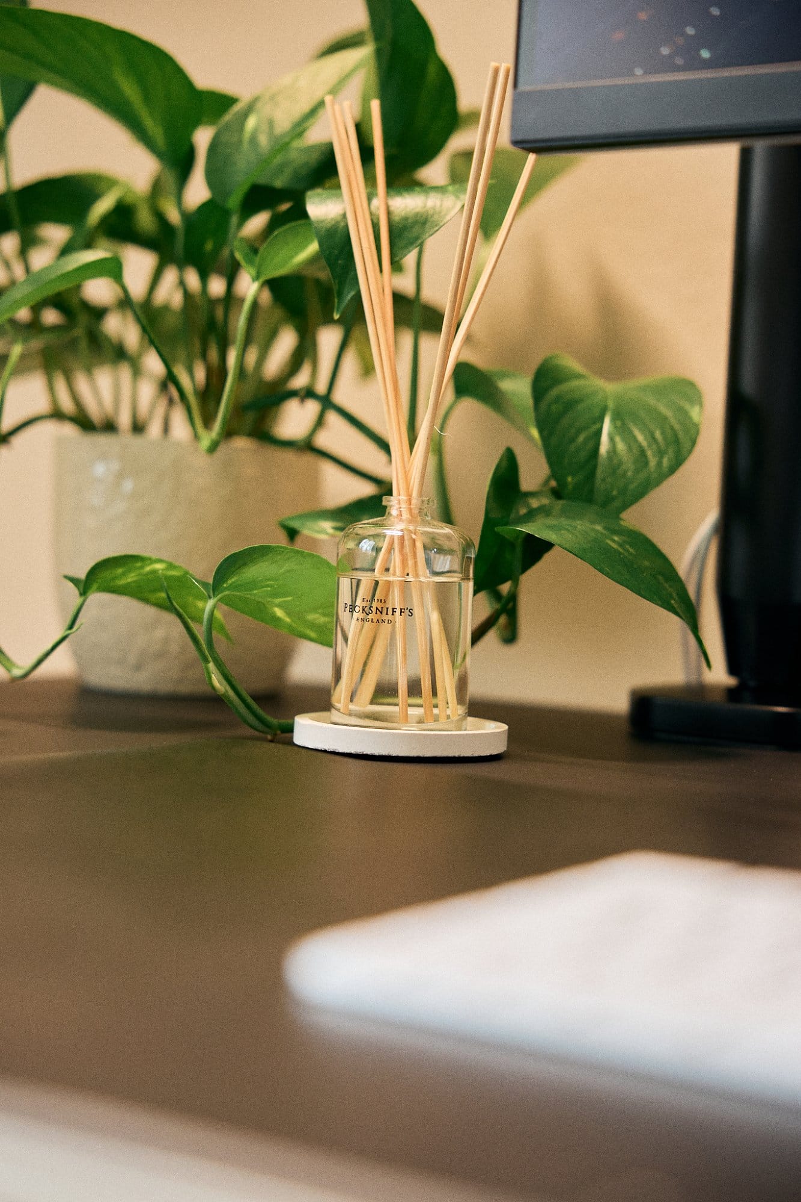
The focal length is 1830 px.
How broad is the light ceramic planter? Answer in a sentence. From the image, the width of the light ceramic planter is estimated at 0.131 meters.
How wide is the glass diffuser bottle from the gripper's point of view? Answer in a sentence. The width of the glass diffuser bottle is 0.057 meters.
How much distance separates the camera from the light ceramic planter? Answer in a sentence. The z-distance from the camera to the light ceramic planter is 0.949 meters.
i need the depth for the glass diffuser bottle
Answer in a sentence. From the viewpoint of this photo, the glass diffuser bottle is 0.774 meters away.
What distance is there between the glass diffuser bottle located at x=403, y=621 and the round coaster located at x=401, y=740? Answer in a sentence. Going straight from the glass diffuser bottle located at x=403, y=621 to the round coaster located at x=401, y=740 covers 0.050 meters.
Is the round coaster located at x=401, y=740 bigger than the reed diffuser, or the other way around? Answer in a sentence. Setting the round coaster located at x=401, y=740 against the reed diffuser, the bigger one is the reed diffuser.
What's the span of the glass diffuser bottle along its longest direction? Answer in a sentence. The actual length of the glass diffuser bottle is close to 0.098 meters.
